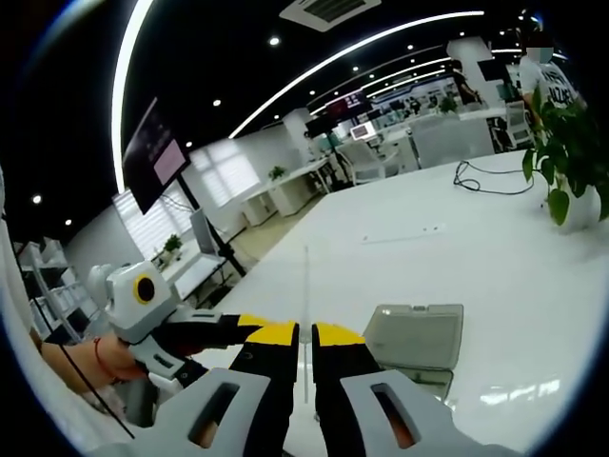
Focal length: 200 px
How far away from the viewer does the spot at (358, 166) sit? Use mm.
2029 millimeters
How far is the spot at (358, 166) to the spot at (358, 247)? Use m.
1.671 meters
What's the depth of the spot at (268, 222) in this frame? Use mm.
4594 millimeters
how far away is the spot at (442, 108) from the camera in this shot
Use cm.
186.2 centimeters
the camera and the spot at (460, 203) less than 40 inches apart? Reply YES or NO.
YES
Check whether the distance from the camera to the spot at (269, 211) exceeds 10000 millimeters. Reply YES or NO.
NO
